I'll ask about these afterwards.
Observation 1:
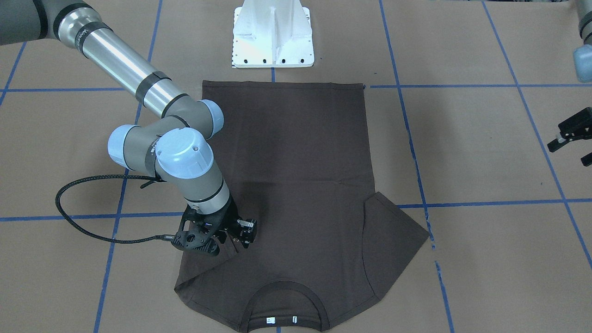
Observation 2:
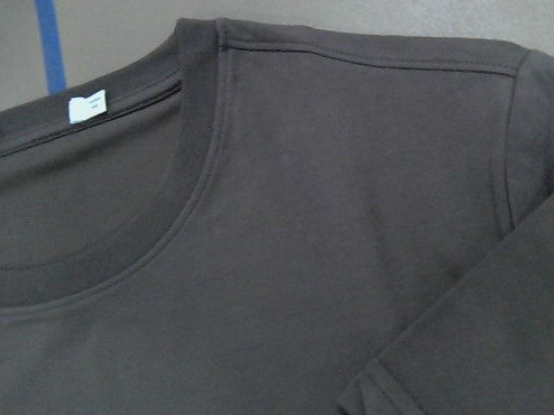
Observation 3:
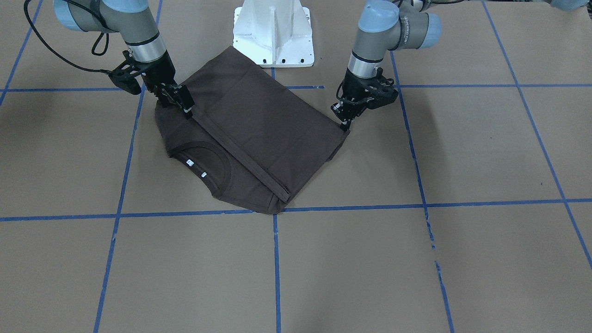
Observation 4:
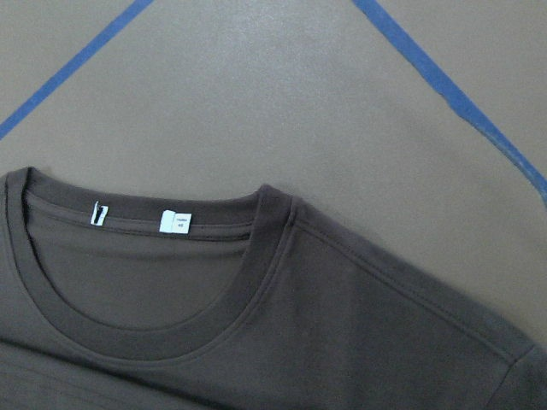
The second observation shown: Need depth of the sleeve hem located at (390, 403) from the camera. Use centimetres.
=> Around 20.5cm.
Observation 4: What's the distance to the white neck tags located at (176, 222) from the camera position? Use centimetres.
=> The depth is 24.4cm.
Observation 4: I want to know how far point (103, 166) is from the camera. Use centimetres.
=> About 26.3cm from the camera.
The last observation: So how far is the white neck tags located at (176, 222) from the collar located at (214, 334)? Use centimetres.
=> I get 7.1cm.
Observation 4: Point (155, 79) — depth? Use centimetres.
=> 26.2cm, roughly.
